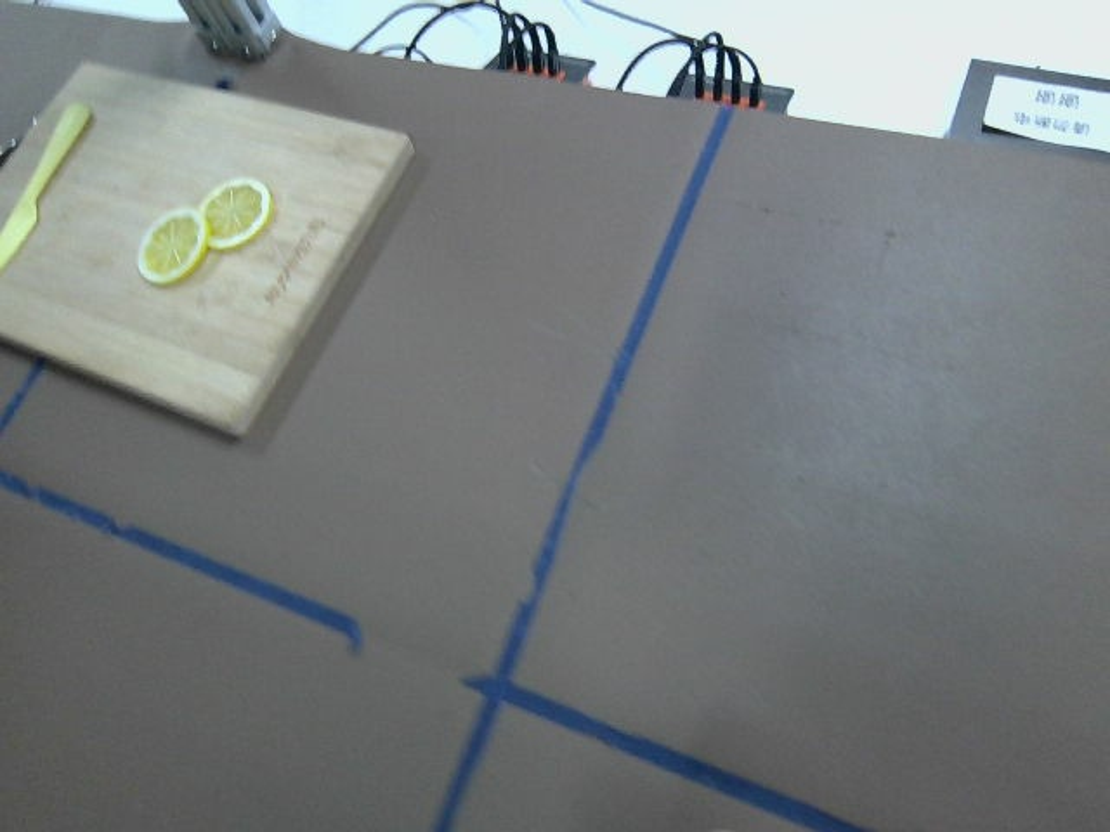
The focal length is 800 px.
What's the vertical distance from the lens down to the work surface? 0.422 m
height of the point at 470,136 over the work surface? 0.000 m
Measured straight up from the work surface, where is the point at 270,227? 0.016 m
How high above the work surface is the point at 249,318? 0.015 m
